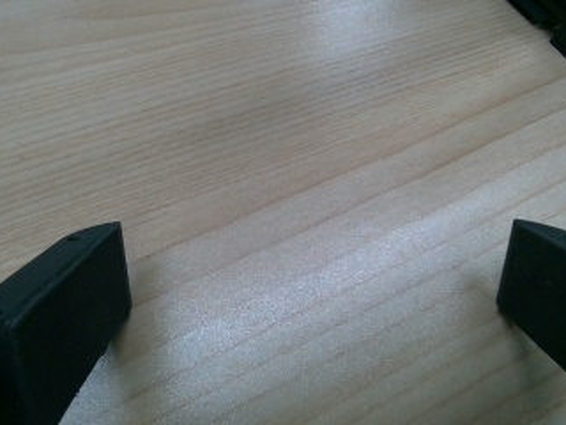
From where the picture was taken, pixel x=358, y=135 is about 10.6 centimeters away.
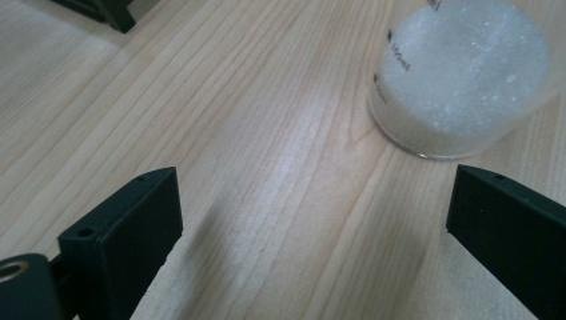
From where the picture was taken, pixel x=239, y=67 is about 17.9 centimeters away.
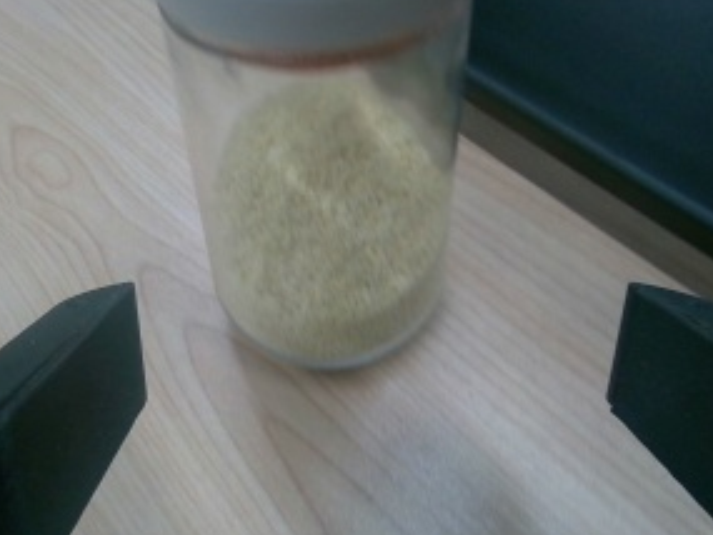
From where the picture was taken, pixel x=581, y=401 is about 15.0 centimeters away.
